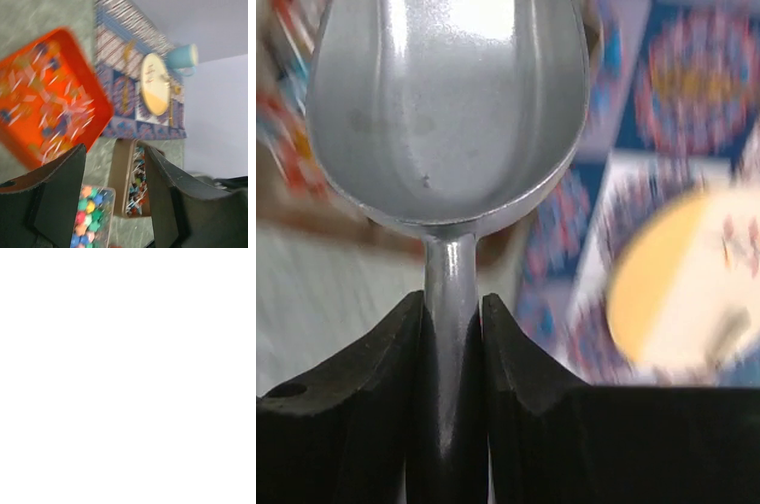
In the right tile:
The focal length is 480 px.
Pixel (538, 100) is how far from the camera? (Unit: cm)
15.4 cm
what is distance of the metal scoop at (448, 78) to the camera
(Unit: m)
0.154 m
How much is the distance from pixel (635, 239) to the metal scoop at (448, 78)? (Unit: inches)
11.9 in
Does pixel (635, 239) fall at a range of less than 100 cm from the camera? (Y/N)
Y
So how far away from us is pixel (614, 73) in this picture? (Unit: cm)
34.6 cm
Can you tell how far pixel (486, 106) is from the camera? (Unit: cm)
15.6 cm
